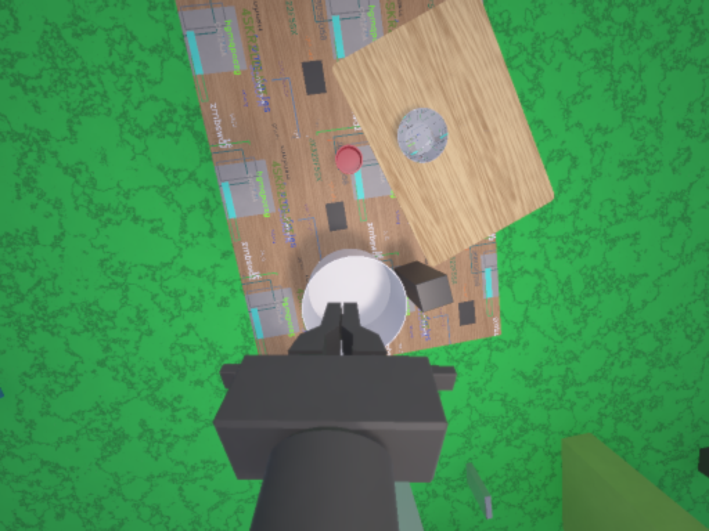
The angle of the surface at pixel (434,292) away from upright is 90 degrees.
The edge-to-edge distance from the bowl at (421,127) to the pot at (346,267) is 200 mm.
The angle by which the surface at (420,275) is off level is 89 degrees.
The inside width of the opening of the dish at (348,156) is 49 mm.
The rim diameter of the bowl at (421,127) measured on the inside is 97 mm.
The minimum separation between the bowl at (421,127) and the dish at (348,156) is 72 mm.
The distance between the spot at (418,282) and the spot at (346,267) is 180 mm.
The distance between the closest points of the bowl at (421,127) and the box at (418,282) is 197 mm.
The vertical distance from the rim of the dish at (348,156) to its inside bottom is 14 mm.
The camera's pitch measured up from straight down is 11 degrees.
